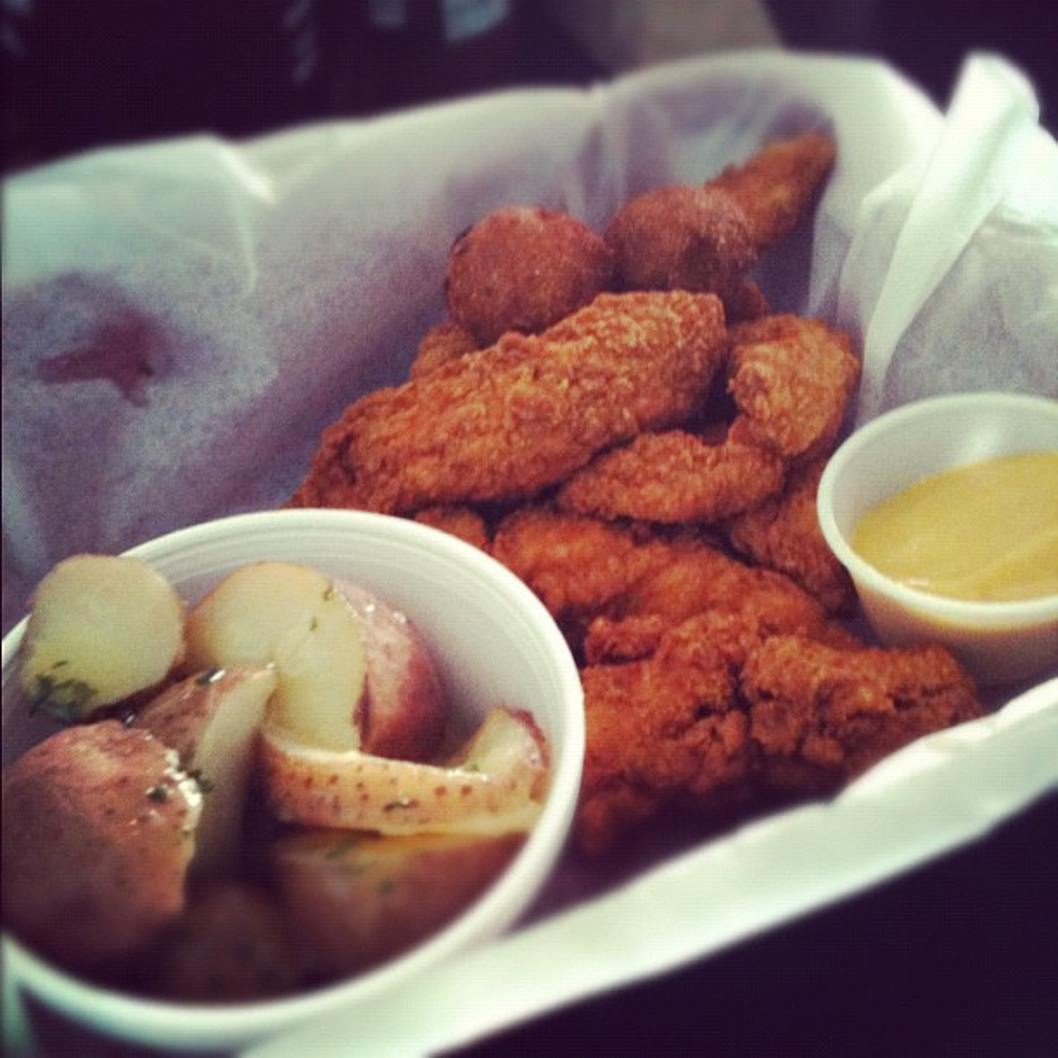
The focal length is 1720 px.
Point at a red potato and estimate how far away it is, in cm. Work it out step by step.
Location: (412, 787)
Endpoints: (267, 787), (543, 780)
Span in the image = √((543 - 267)² + (787 - 780)²) = 276 px
Real span ≈ 4.8 cm
Depth = focal length × real span / span in the image = 1720 × 4.8 / 276 = 29.9 cm
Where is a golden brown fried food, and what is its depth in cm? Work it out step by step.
Location: (522, 408)
Endpoints: (291, 502), (723, 329)
Span in the image = √((723 - 291)² + (502 - 329)²) = 465 px
Real span ≈ 11.3 cm
Depth = focal length × real span / span in the image = 1720 × 11.3 / 465 = 41.8 cm
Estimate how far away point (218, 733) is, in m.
0.300
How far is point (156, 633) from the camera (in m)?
0.317
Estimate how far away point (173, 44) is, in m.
0.446
